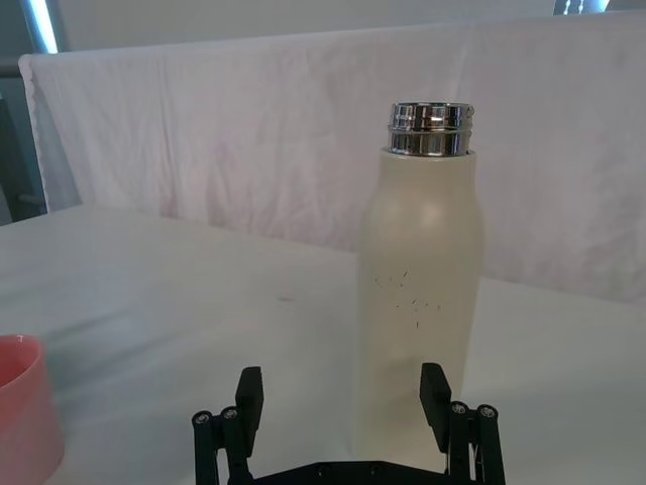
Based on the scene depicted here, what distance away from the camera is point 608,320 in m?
0.422

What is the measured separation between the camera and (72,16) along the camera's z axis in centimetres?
91.5

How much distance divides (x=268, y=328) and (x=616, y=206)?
0.426 meters

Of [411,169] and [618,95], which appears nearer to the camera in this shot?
[411,169]

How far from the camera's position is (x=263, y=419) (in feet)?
0.968

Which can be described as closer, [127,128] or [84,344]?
[84,344]

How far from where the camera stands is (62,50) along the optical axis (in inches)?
37.19

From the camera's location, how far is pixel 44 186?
94.2 cm

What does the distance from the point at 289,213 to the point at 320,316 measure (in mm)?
288

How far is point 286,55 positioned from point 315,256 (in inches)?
11.98

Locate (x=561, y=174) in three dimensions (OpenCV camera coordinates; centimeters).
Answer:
(28.6, -9.1, 47.9)

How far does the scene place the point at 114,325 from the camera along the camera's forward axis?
1.366ft

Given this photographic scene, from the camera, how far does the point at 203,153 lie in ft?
2.376

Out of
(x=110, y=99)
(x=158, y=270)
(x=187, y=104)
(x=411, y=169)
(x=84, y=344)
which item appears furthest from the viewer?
(x=110, y=99)

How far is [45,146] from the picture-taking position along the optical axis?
909mm

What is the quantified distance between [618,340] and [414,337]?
0.311 metres

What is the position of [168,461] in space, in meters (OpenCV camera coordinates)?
(-0.105, 0.141, 0.261)

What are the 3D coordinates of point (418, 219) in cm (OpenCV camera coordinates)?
(4.3, -1.4, 18.5)

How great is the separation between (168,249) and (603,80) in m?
0.613

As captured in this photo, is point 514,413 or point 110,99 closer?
point 514,413

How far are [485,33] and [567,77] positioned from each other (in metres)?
0.108

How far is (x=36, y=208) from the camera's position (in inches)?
48.24

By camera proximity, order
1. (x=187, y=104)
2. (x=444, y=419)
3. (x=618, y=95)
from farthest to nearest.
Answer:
1. (x=187, y=104)
2. (x=618, y=95)
3. (x=444, y=419)
